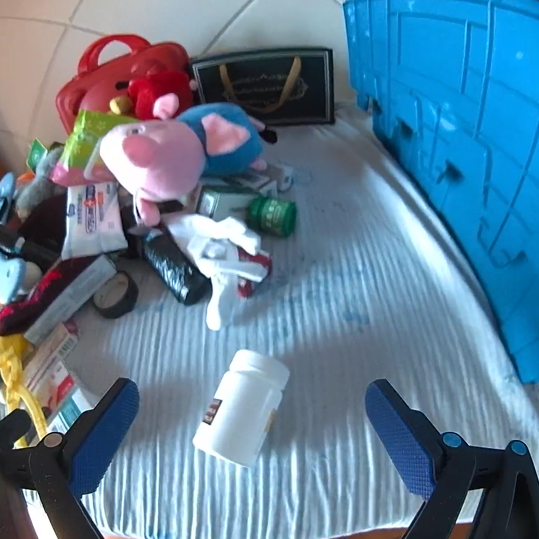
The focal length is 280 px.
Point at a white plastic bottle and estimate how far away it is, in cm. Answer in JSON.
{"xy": [242, 413], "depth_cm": 16.9}
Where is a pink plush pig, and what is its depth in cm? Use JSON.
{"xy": [155, 162], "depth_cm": 21.7}
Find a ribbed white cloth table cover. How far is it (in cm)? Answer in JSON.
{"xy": [348, 281], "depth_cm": 26.2}
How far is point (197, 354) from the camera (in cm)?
24.2
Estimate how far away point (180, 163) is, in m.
0.237
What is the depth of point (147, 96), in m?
0.330
